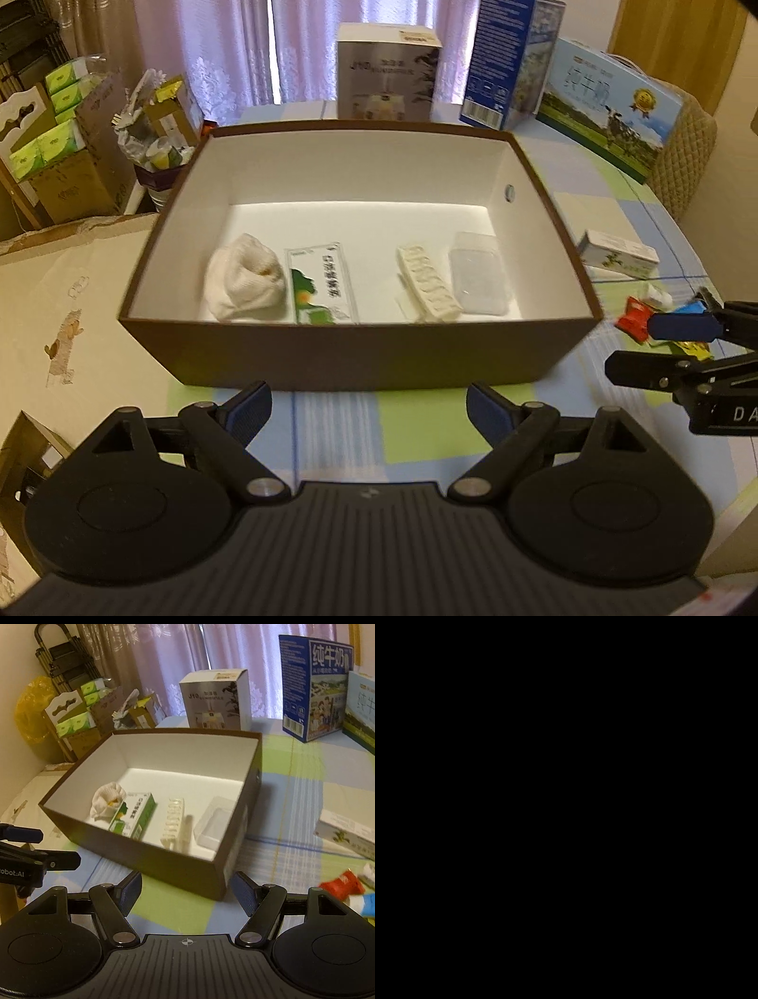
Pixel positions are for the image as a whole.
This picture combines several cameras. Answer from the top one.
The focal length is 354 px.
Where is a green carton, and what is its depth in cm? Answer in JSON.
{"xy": [322, 290], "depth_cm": 31.6}
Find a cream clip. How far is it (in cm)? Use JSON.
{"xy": [429, 283], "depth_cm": 31.2}
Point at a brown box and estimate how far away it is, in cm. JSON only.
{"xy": [359, 353], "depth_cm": 22.9}
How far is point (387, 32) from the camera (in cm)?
36.6
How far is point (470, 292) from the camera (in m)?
0.360
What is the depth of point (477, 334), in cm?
21.3
